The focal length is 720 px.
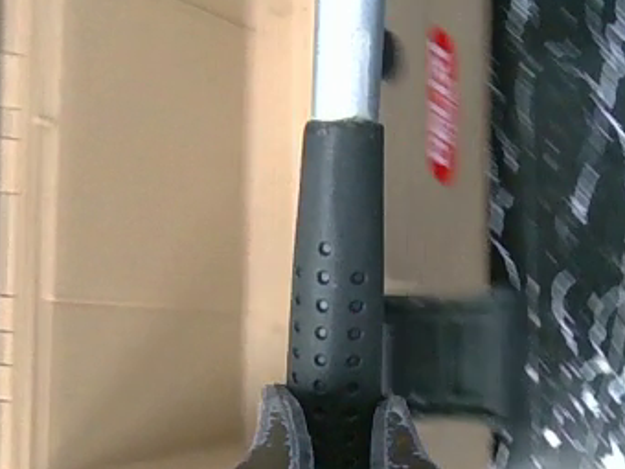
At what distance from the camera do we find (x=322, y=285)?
5.07 inches

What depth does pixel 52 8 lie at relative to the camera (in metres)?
0.441

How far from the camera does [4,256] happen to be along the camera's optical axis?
1.377 ft

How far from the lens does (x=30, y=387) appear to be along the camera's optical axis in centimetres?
40.5

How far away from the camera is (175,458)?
45.7cm

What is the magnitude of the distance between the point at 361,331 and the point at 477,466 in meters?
0.279

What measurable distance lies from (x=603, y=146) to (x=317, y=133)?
296 millimetres

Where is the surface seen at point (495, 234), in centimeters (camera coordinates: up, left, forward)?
(0.0, -10.6, 41.3)

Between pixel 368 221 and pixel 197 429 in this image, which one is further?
pixel 197 429

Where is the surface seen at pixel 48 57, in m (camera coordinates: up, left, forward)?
(0.099, 0.150, 0.435)

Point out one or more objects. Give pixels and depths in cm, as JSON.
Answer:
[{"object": "hammer", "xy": [335, 297], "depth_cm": 12.9}]

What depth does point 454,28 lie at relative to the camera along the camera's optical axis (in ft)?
1.270

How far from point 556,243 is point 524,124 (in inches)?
2.81

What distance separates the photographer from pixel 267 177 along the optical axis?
53.0 centimetres

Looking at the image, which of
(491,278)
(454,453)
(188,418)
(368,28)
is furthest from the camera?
(188,418)

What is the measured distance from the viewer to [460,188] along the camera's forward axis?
38.3 centimetres

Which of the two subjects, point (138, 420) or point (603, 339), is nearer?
point (603, 339)

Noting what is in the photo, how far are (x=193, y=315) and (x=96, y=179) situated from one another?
0.108m
